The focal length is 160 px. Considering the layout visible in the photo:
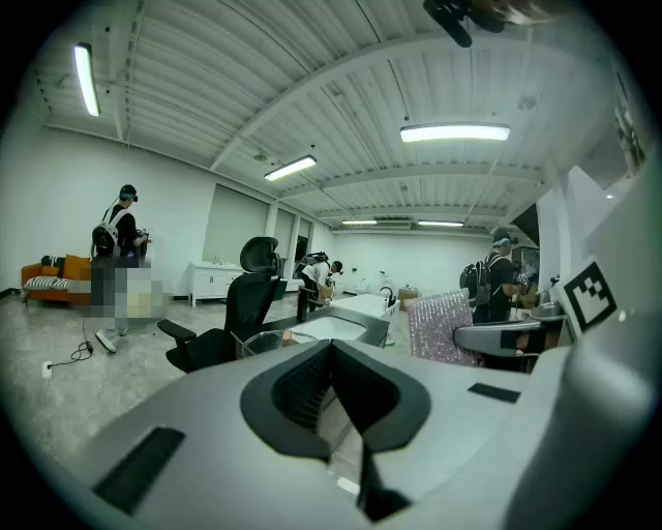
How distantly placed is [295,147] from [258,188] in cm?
175.8

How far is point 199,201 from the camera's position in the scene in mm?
2539

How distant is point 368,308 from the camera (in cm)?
195.6

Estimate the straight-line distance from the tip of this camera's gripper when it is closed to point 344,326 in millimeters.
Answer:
847

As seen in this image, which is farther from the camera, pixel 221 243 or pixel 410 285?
pixel 410 285

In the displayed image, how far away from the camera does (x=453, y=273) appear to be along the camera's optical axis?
3966 millimetres

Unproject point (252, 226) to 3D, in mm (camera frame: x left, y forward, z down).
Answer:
(2041, 3774, -964)

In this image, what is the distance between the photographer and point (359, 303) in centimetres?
222.4

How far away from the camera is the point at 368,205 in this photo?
4.19m

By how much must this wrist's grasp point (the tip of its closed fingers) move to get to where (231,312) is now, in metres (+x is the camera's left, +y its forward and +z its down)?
(0.423, 0.459, 0.151)

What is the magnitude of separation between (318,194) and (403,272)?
11.435 ft

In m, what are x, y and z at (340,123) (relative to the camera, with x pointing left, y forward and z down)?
(-0.125, 1.610, -1.792)

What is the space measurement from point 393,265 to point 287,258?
11.338 ft

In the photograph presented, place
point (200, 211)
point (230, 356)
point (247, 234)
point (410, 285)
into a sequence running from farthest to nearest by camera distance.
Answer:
point (410, 285) → point (247, 234) → point (200, 211) → point (230, 356)

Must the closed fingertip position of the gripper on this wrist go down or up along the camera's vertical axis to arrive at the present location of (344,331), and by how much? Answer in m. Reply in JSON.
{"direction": "down", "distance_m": 0.324}

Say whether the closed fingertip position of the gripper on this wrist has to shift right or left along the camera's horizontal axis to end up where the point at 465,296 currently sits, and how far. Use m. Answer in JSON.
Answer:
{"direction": "right", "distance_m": 0.173}

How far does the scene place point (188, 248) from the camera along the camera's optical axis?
2.51 metres

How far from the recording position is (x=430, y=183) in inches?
101.53

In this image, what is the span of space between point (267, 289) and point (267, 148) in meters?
2.53

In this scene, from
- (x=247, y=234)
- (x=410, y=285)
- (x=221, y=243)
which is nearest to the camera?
(x=221, y=243)

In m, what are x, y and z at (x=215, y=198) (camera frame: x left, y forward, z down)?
(2.565, 2.864, -1.443)

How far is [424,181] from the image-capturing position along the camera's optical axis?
2.57 m

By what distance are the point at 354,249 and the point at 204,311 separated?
4.62 metres

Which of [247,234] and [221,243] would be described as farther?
[247,234]

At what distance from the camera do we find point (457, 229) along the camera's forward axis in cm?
384.9

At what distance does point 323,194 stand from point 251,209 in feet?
6.21
